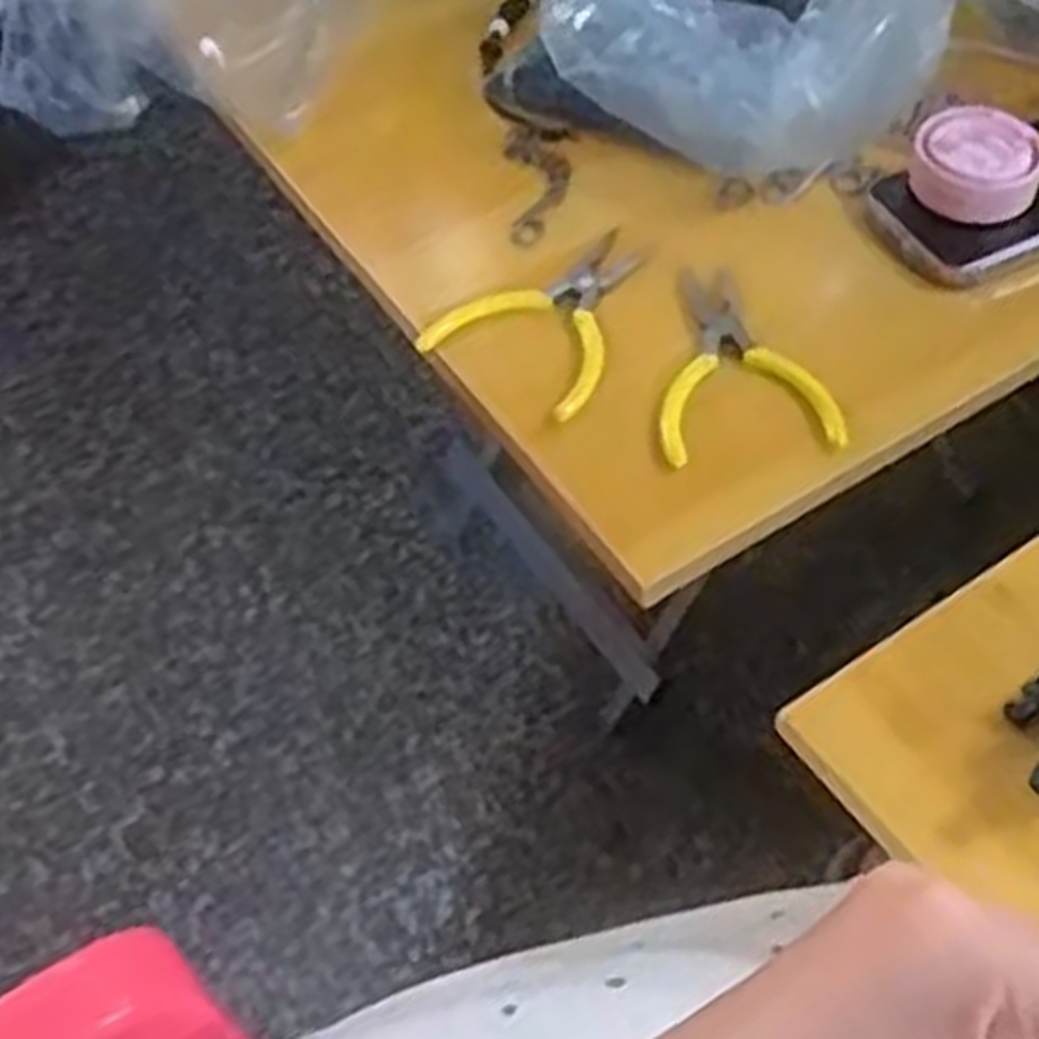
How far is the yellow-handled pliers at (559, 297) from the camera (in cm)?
60.2
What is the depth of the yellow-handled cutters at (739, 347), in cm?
58.1
